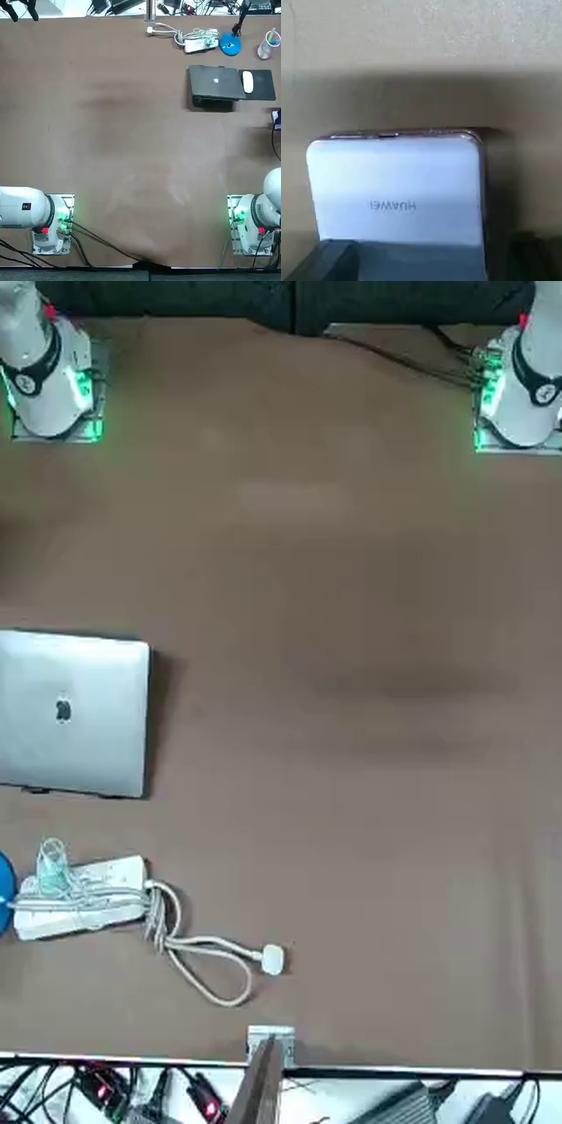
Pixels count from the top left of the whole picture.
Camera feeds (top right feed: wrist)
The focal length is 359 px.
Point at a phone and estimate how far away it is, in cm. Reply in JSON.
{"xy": [397, 208], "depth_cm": 14.3}
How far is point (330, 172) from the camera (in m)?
0.144
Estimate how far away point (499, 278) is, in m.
0.170
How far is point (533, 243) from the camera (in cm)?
13.7
